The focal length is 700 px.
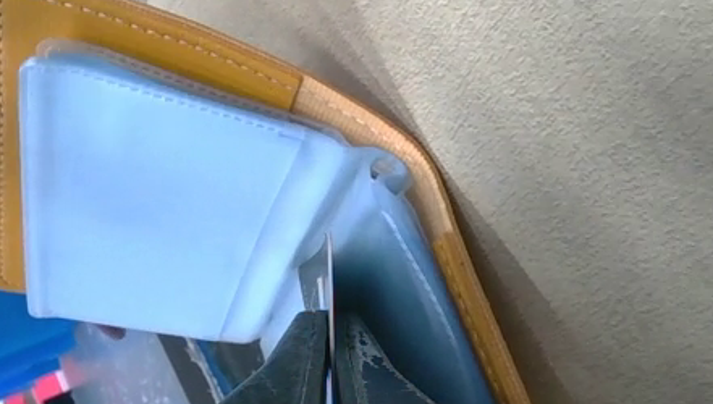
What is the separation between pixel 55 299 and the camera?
17.1 cm

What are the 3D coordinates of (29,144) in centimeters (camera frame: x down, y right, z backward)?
(-1.1, -6.2, -13.2)

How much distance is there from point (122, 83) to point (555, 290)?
0.082 m

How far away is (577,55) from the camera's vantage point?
0.098m

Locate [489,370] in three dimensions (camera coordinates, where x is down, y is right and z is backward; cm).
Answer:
(3.0, 2.4, -12.5)

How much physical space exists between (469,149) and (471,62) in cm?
1.5

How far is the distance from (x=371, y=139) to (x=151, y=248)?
5.8 cm

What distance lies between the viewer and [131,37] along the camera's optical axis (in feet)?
0.416

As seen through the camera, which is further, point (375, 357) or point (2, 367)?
point (2, 367)

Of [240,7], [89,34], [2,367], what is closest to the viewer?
[89,34]

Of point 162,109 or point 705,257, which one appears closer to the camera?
point 705,257

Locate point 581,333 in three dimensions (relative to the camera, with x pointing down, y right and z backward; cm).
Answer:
(2.1, 3.6, -11.4)

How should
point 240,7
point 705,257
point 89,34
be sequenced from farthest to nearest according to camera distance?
point 240,7 → point 89,34 → point 705,257

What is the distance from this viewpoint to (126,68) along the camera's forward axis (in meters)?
0.125

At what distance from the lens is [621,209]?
0.100m

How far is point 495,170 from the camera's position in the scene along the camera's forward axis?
0.118 meters

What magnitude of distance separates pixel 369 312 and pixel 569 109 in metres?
0.061

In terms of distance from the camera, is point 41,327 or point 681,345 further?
point 41,327

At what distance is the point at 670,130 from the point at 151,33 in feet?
0.288

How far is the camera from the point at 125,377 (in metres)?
0.403

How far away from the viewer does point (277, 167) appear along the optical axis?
140 mm

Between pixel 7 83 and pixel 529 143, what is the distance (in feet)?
0.321

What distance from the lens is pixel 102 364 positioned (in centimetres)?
44.9
